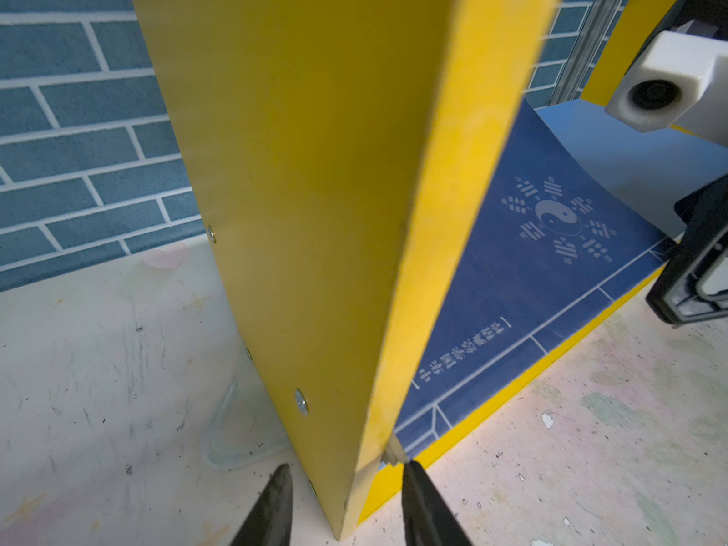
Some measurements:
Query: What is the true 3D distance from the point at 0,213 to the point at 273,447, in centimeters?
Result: 37.5 centimeters
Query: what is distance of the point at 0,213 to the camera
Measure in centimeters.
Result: 30.9 centimeters
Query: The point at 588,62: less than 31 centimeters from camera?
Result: no
